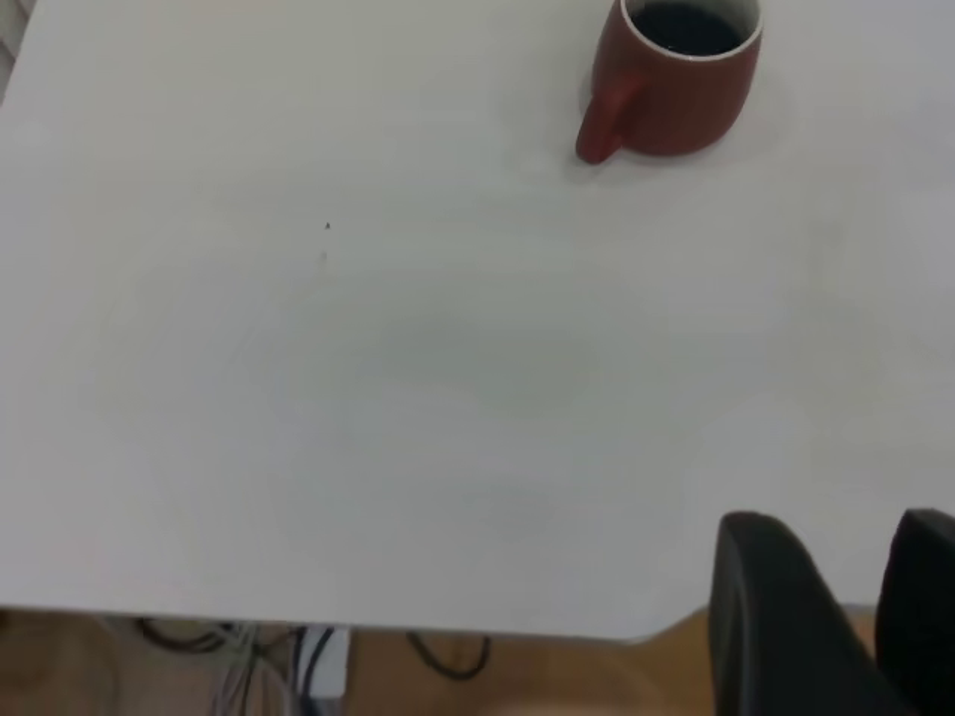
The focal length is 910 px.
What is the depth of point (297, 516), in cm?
47.3
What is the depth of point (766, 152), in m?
0.563
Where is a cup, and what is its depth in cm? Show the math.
Position in the image: (673, 79)
Opposite edges: (591, 82), (751, 82)
Size in the image = 751 - 591 = 160 px
True size ≈ 9.0 cm
Depth = focal length · true size / size in the image = 910 · 9.0 / 160 = 51.2 cm
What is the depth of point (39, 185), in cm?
54.6
